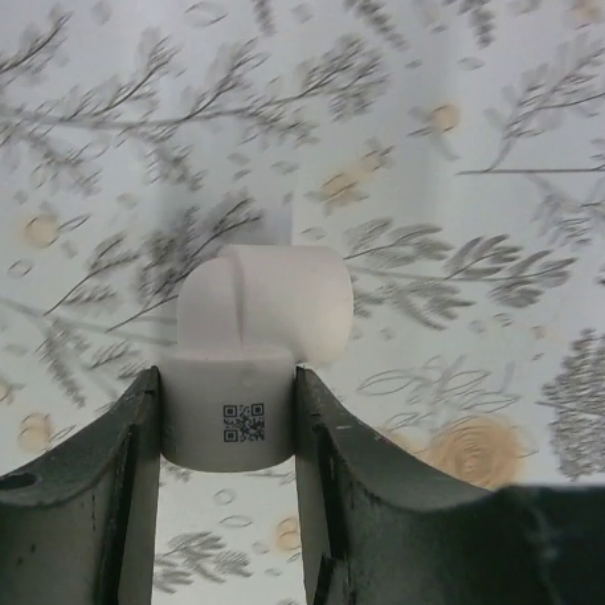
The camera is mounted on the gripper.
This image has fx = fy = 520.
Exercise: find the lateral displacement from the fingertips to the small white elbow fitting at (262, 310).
Right 0.8 centimetres.
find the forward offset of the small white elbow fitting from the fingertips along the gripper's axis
0.9 centimetres.
